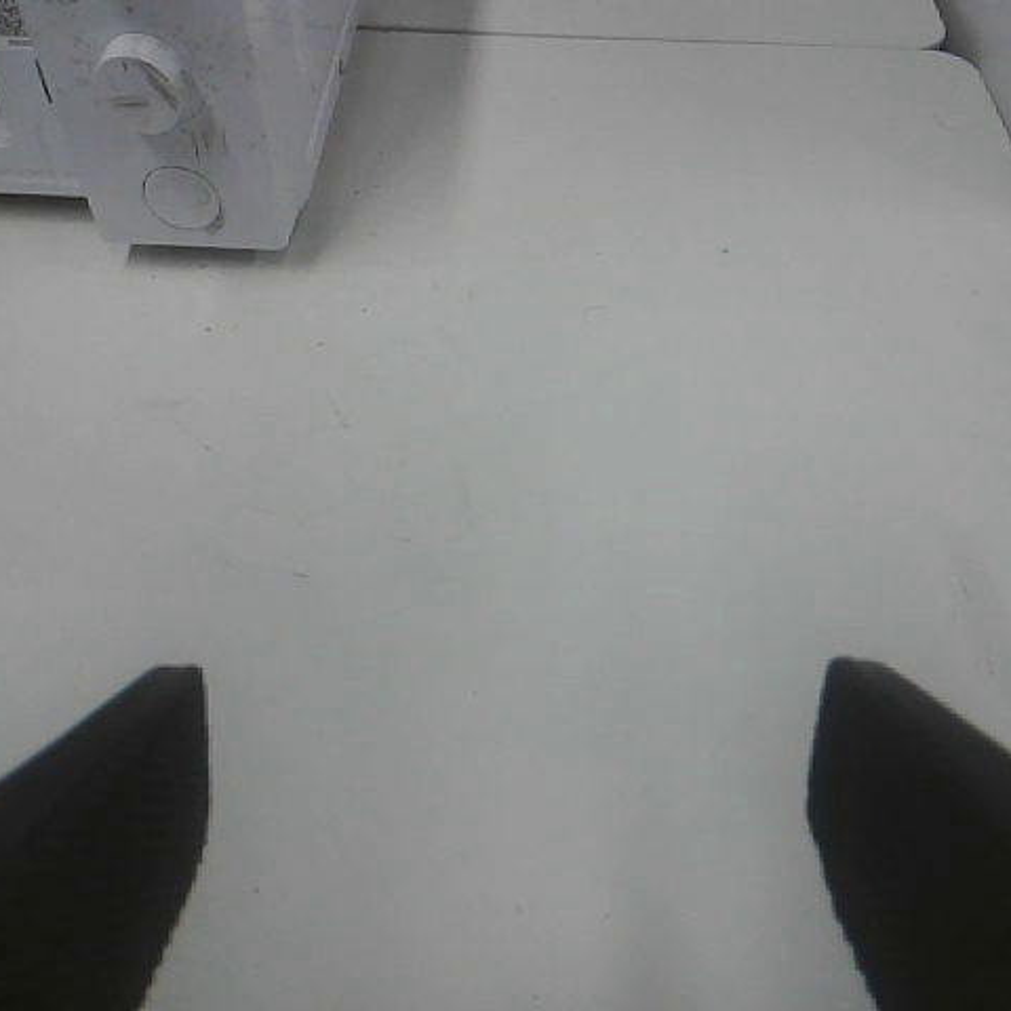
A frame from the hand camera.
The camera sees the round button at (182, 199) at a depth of 0.498 meters.
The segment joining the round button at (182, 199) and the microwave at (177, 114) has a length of 0.059 meters.
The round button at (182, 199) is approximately 0.034 meters in width.
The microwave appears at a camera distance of 0.445 meters.
